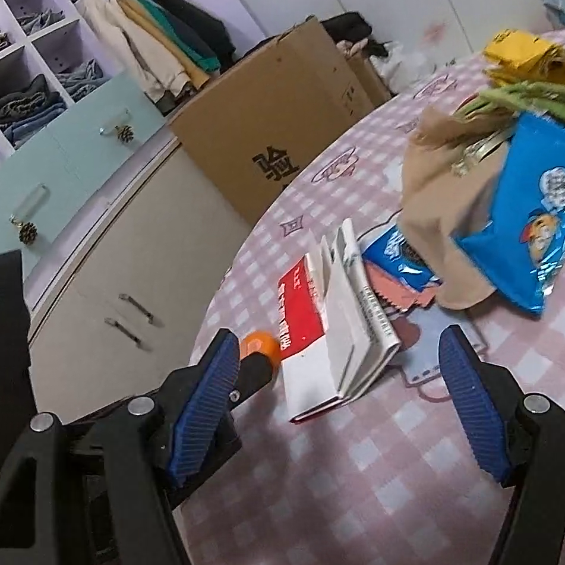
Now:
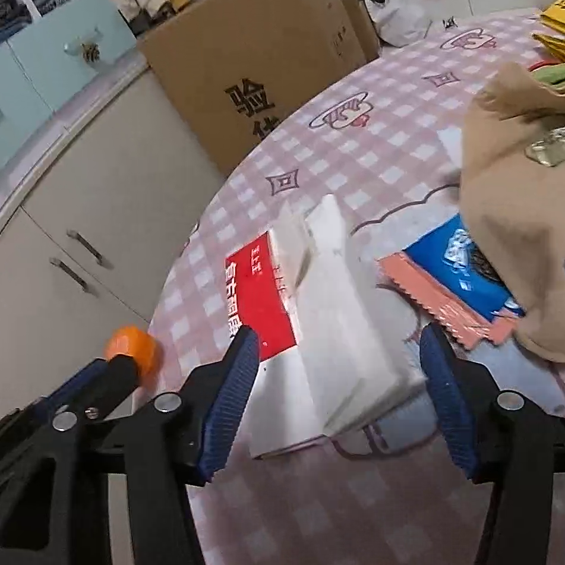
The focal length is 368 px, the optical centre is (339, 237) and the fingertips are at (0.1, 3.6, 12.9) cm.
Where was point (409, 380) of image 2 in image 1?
[382, 344]
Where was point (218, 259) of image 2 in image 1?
[246, 287]
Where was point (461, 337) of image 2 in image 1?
[398, 305]
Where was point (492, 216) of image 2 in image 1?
[411, 220]
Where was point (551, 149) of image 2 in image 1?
[466, 163]
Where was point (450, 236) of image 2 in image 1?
[389, 238]
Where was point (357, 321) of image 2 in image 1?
[352, 308]
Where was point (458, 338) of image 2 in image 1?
[396, 306]
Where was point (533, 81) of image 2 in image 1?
[448, 116]
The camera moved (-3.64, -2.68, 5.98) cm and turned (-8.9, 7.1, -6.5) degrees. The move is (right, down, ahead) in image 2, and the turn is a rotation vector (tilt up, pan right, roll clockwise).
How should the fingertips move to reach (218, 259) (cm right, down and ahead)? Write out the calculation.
Match in image 1: (246, 287)
Lens distortion: small
With the camera's turn undone = (246, 287) rotated by (8.9, -7.1, 6.5) degrees = (194, 217)
Shift in y = 217 - 259 = -42 px
Pixels from centre = 217 - 237 = -20 px
Depth = (focal length · move down - pixels from centre · move ahead) / shift = (368 · (-2.68) - (-20) · 5.98) / (-42) = (-986.24 - (-119.6)) / (-42) = -866.64 / (-42) = 20.6 cm
Right of the camera ≈ -7.0 cm
Down from the camera ≈ 1.3 cm
Offset = (right, down, depth) - fingertips = (-7.0, 1.3, 20.6) - (0.1, 3.6, 12.9) = (-7.1, -2.3, 7.7) cm
Between the fingers? no
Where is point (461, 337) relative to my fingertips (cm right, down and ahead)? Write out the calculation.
Match in image 1: (398, 305)
Lens distortion: small
With the camera's turn undone = (398, 305) rotated by (8.9, -7.1, 6.5) degrees = (347, 250)
Shift in x = 347 - 461 = -114 px
Pixels from centre = 347 - 339 = 8 px
Depth = (focal length · move right - pixels from centre · move ahead) / shift = (368 · (-3.64) - 8 · 5.98) / (-114) = (-1339.52 - 47.84) / (-114) = -1387.36 / (-114) = 12.2 cm
Right of the camera ≈ 4.3 cm
Down from the camera ≈ 3.5 cm
Offset = (right, down, depth) - fingertips = (4.3, 3.5, 12.2) - (0.1, 3.6, 12.9) = (4.2, -0.1, -0.7) cm
Between the fingers? maybe
